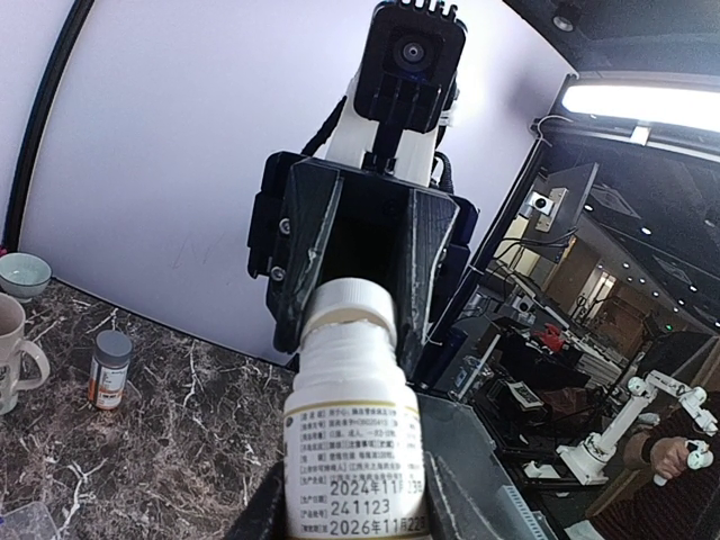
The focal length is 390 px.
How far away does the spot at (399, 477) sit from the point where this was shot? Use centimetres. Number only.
7.1
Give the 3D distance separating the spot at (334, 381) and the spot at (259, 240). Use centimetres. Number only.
11.0
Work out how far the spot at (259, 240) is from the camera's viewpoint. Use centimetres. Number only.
17.7
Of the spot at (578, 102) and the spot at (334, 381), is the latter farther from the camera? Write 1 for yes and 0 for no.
0
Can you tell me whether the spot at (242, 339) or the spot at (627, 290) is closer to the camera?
spot at (242, 339)
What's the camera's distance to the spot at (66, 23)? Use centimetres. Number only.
49.2
